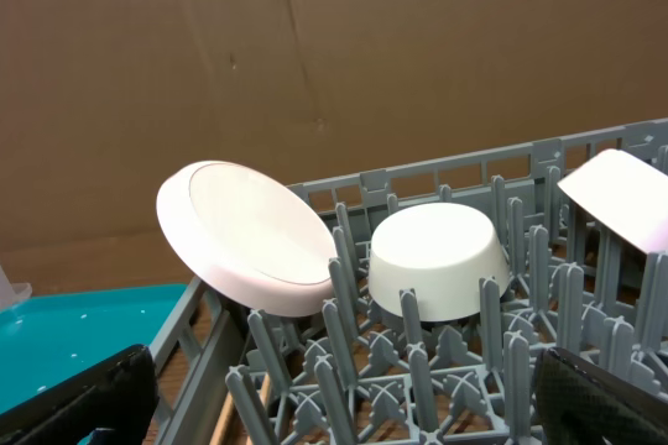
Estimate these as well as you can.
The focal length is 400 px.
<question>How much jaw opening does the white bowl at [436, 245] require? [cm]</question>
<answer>Looks like 10.7 cm.</answer>
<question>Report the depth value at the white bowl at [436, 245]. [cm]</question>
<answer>The white bowl at [436, 245] sits about 30.9 cm away.</answer>
